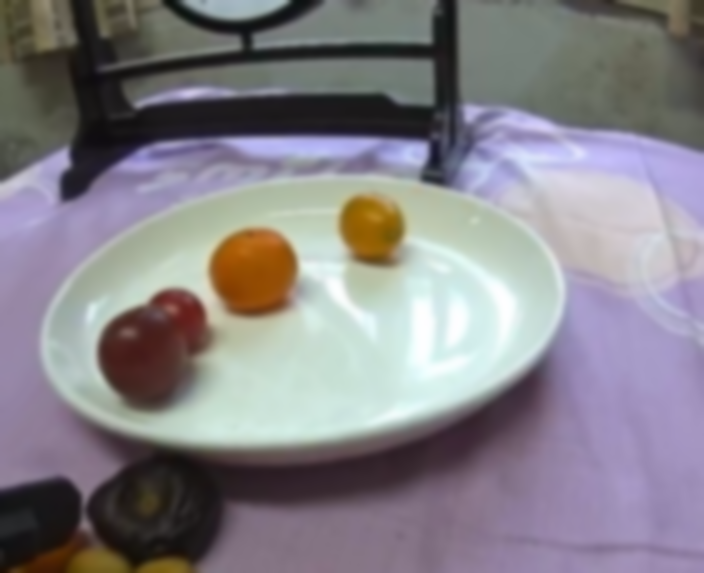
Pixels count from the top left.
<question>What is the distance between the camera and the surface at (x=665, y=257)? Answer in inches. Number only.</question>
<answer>13.9</answer>
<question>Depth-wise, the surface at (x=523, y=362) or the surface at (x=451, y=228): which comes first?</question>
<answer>surface at (x=523, y=362)</answer>
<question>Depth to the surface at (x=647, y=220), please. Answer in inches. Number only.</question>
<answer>15.4</answer>
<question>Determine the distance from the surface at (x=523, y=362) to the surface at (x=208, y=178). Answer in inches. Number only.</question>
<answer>14.0</answer>
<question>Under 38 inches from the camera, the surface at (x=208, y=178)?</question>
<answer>Yes.</answer>
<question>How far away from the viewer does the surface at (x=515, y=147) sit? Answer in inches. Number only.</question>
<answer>20.6</answer>
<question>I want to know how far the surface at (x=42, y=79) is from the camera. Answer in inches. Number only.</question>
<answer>51.5</answer>
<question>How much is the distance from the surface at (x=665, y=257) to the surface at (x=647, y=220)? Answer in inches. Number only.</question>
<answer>1.9</answer>
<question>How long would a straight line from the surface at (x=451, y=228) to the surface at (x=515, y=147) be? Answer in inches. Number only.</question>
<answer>8.1</answer>
